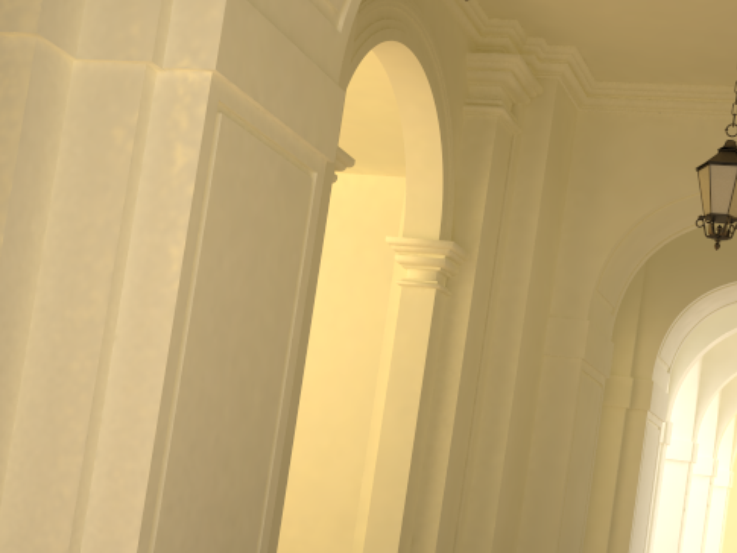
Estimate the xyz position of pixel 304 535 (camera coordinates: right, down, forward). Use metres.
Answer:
(-0.97, 3.89, 19.86)

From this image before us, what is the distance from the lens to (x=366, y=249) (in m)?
20.5

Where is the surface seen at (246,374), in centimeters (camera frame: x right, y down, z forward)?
(-64, 52, 713)

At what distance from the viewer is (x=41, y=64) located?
6.56 m

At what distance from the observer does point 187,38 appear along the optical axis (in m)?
6.66

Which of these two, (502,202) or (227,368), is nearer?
(227,368)

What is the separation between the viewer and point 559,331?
14447mm

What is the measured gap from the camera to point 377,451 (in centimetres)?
1269

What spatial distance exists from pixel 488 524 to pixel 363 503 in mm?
1325

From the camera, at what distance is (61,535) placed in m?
6.26

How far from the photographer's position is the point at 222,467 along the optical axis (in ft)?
22.8

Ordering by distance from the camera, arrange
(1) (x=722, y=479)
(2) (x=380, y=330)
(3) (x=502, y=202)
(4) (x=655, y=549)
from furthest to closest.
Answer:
(1) (x=722, y=479) → (4) (x=655, y=549) → (2) (x=380, y=330) → (3) (x=502, y=202)

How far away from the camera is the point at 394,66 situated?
12186 millimetres

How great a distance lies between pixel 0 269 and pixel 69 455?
35.7 inches

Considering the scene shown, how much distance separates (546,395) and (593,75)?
137 inches

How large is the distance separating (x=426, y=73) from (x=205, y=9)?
571cm

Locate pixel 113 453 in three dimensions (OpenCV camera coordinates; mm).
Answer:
(-1207, 843, 6367)

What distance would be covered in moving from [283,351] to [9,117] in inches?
76.5

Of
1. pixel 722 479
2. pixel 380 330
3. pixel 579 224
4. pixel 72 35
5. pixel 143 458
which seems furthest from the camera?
pixel 722 479

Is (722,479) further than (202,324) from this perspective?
Yes

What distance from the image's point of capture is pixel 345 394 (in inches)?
792

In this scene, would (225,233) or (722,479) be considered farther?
(722,479)

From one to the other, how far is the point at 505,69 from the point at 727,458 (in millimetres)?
23122
